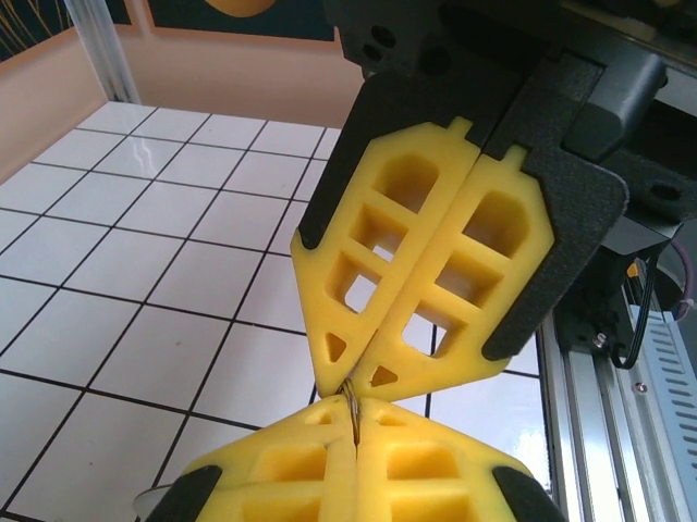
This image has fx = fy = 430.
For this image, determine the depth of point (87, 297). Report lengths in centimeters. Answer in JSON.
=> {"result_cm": 45.3}
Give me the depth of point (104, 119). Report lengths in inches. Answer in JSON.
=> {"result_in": 28.1}
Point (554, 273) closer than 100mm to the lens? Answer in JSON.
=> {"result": true}
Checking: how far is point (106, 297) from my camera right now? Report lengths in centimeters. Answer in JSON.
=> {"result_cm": 45.4}
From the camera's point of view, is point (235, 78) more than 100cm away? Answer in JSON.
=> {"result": false}
